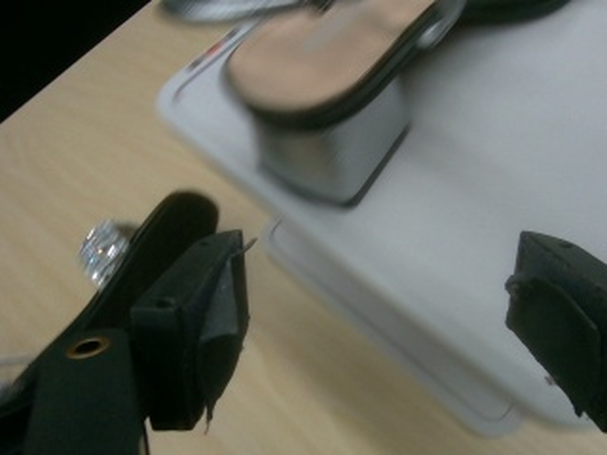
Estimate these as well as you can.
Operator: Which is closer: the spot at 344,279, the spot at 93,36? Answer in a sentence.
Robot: The spot at 344,279 is nearer.
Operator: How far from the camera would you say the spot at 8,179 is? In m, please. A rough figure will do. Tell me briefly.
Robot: Somewhere near 0.48 m.
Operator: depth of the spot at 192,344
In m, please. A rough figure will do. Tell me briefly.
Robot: About 0.07 m from the camera.
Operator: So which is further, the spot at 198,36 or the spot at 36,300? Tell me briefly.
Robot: Looks like the spot at 198,36.
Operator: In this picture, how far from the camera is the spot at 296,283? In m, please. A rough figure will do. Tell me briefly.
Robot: Estimated at 0.34 m.
